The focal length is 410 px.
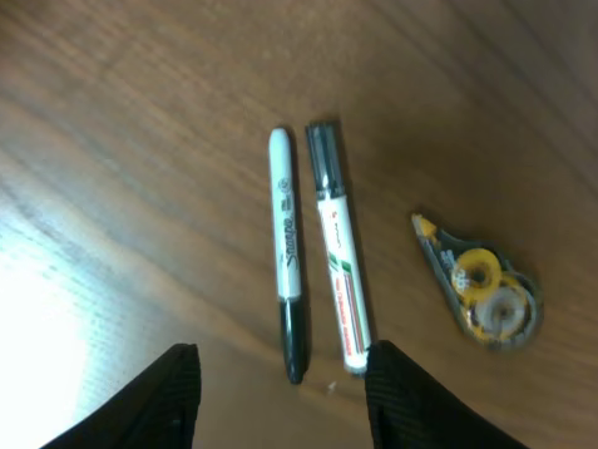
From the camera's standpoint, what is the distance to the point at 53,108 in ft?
0.627

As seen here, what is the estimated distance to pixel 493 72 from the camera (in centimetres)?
22.8

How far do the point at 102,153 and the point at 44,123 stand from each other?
30mm

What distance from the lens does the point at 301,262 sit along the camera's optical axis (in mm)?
223

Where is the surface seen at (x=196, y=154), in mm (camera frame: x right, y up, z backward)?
(-53, 36, -206)

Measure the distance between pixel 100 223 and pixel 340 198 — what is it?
0.123 meters

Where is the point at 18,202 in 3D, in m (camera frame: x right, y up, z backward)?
(-0.139, 0.011, -0.194)

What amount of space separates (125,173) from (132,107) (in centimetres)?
3.3

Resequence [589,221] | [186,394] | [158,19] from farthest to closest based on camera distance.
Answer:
[589,221], [158,19], [186,394]

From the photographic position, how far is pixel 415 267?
0.235m

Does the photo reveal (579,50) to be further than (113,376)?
Yes

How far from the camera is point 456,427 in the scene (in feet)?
0.200

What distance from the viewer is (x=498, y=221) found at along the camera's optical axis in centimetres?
24.1

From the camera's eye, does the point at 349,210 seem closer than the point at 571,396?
Yes

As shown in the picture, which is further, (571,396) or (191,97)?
(571,396)

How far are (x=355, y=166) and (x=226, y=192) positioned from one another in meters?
0.071

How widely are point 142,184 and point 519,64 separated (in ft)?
0.708

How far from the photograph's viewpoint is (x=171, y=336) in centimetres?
21.6

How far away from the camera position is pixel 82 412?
21.3 centimetres

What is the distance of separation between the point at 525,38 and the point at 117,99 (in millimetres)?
222

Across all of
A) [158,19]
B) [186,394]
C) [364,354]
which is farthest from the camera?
[364,354]

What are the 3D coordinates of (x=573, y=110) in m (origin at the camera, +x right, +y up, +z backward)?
(0.158, 0.066, -0.240)

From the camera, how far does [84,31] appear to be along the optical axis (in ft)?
0.620
